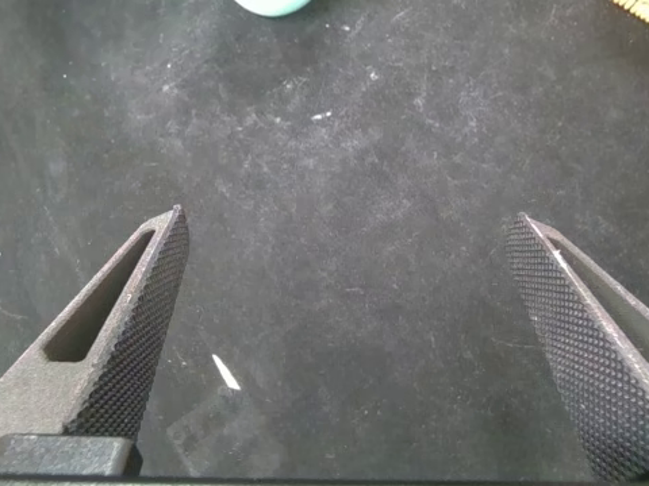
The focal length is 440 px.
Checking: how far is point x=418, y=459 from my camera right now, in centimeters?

Roughly 19.3 centimeters from the viewpoint.

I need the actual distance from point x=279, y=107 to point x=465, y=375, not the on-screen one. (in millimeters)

About 173 millimeters, straight-line.

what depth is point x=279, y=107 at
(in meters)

About 0.252 meters from the camera.

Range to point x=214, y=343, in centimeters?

It's about 22.9 centimeters away.

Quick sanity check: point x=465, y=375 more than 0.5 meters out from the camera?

nope

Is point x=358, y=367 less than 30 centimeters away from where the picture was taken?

yep

